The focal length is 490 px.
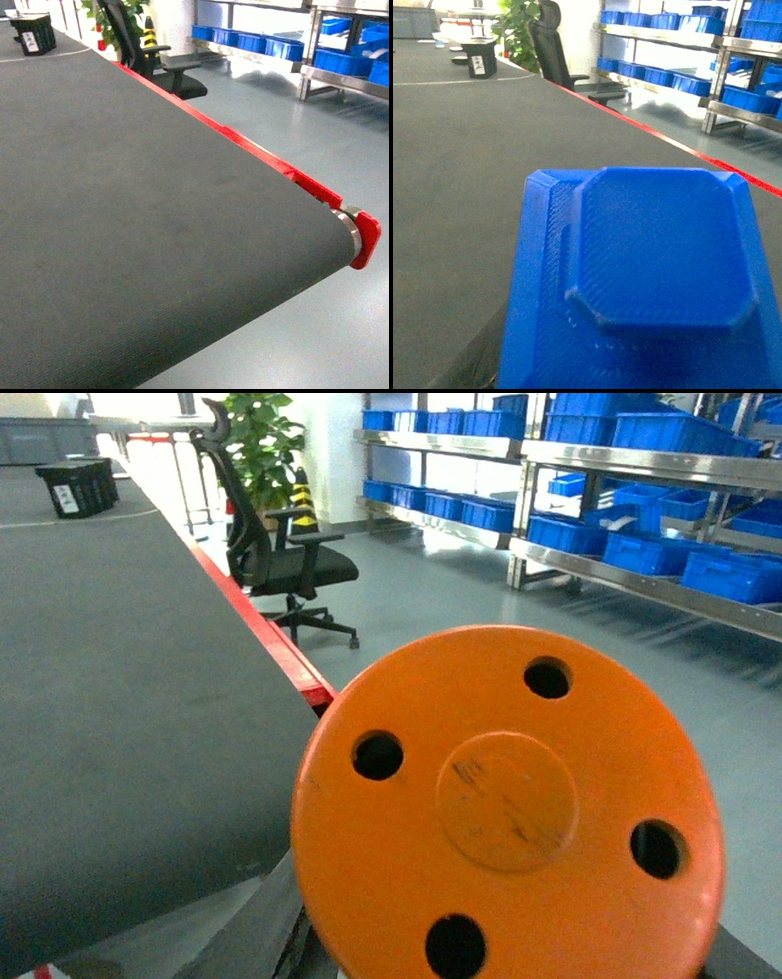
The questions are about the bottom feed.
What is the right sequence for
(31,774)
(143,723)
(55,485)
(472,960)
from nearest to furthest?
(472,960) → (31,774) → (143,723) → (55,485)

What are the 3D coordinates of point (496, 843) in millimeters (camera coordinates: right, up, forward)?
(14, -21, 71)

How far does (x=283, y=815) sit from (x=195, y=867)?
0.079 metres

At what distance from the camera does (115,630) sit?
28.21 inches

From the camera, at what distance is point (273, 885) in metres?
0.077

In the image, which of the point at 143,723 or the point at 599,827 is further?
the point at 143,723

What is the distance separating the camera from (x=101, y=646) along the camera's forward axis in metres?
0.669

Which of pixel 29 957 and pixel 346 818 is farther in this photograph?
pixel 29 957

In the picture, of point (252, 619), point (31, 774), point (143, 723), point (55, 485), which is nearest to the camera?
point (31, 774)

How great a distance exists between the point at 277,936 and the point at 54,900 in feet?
1.243

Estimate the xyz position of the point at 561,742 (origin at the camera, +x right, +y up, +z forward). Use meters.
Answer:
(0.025, -0.007, 0.075)

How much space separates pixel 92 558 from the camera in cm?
103.3

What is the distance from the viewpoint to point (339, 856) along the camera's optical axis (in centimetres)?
7.0

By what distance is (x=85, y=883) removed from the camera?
0.359 m

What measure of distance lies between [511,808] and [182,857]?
15.28 inches

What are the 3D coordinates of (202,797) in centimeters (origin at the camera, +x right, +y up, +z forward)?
(-16.9, -8.6, 41.9)

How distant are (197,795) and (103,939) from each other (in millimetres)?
120

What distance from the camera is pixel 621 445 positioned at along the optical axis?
7.733 feet

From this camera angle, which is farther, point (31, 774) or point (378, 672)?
point (31, 774)

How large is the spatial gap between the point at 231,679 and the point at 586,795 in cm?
56.8

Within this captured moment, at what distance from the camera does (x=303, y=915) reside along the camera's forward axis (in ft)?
0.239

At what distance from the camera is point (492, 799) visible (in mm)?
72

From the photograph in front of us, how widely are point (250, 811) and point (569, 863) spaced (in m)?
0.392
